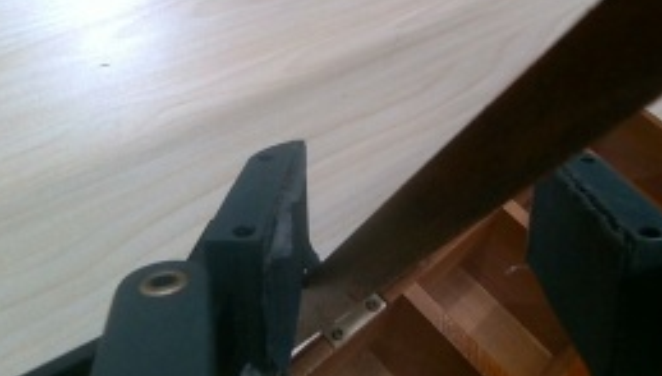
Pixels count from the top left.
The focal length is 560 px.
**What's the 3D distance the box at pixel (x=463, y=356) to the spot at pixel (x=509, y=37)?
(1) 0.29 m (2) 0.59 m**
(1) 0.29 m

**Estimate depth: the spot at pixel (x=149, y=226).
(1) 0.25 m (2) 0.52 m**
(1) 0.25 m

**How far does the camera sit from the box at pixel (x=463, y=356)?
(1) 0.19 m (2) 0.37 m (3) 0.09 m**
(1) 0.19 m

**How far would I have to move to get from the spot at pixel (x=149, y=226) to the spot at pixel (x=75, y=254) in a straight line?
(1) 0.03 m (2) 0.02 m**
(1) 0.03 m

